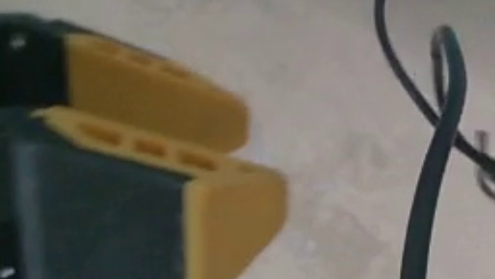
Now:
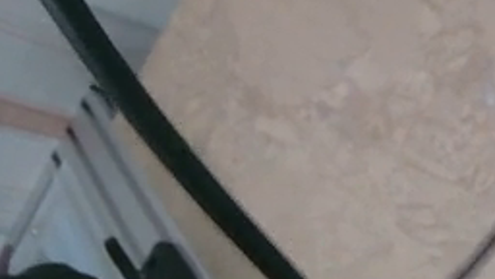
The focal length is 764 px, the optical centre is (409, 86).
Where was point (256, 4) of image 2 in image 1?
hidden
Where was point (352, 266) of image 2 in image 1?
out of view
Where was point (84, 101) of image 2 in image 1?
out of view
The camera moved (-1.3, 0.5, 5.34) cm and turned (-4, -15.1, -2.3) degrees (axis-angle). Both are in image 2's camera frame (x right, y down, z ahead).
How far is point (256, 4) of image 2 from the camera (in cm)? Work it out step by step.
Match in image 1: hidden, so can't triangulate
Depth ≈ 57.3 cm
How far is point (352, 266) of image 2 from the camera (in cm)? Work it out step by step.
Match in image 1: out of view, so can't triangulate
Depth ≈ 44.0 cm
